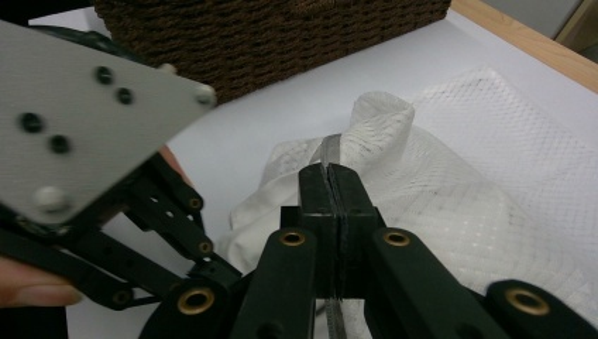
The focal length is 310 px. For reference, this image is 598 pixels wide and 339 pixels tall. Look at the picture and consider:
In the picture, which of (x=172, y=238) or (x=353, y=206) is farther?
(x=172, y=238)

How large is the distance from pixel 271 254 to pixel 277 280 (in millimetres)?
10

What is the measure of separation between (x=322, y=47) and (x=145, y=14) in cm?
16.9

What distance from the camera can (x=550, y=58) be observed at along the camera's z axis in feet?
1.199

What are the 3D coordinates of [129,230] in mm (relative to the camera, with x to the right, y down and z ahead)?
(-126, 46, 228)

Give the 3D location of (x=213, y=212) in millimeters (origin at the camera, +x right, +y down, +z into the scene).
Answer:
(-65, 33, 235)

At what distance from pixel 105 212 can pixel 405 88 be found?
0.291 m

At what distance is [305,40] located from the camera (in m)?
0.301

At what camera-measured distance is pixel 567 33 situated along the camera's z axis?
111.5 cm

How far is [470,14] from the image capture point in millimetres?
418

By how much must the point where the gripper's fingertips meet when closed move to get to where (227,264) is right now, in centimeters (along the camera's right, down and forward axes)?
(-4.4, 4.1, 4.0)

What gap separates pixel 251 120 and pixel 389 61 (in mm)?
172

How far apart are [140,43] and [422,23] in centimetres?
31.9

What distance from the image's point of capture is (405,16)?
0.349m

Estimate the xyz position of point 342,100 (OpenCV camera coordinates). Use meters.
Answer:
(0.044, -0.068, 0.306)

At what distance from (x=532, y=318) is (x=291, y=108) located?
26.2cm

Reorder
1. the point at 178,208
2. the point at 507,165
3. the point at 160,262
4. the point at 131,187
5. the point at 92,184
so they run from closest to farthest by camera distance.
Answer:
the point at 92,184
the point at 131,187
the point at 178,208
the point at 160,262
the point at 507,165

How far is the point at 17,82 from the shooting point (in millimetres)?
56

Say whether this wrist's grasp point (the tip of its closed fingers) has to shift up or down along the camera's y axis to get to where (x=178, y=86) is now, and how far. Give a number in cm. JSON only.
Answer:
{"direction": "up", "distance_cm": 2.7}

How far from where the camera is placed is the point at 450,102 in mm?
300

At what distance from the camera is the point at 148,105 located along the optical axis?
72 millimetres

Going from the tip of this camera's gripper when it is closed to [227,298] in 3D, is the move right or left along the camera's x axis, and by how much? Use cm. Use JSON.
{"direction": "left", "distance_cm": 2.4}

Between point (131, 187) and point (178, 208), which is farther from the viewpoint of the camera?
point (178, 208)

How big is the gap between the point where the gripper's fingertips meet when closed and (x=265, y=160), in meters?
0.158

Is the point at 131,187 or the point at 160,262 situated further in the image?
the point at 160,262

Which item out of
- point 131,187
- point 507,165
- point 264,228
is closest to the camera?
point 131,187

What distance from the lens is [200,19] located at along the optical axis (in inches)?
9.19
